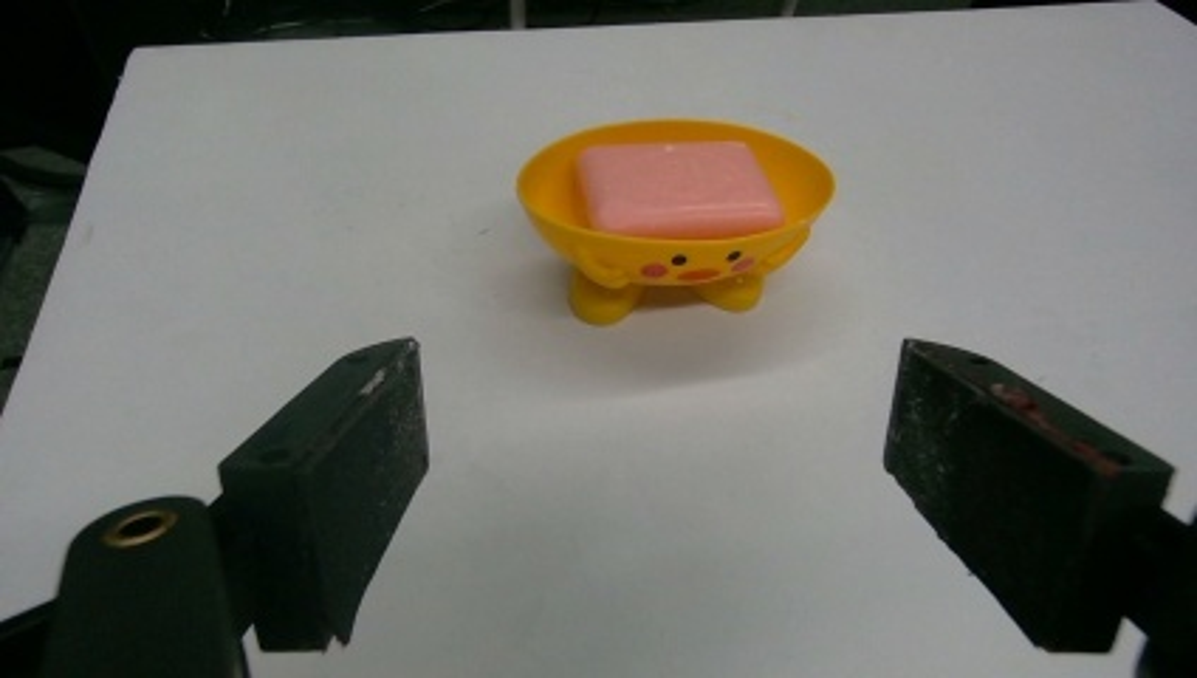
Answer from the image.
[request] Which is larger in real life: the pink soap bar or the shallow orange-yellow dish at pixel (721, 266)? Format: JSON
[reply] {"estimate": "shallow orange-yellow dish"}
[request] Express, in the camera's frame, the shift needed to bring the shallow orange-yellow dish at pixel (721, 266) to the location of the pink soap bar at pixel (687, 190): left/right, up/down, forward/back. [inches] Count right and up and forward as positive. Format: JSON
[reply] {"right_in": -0.5, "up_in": 1.2, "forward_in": 0.2}
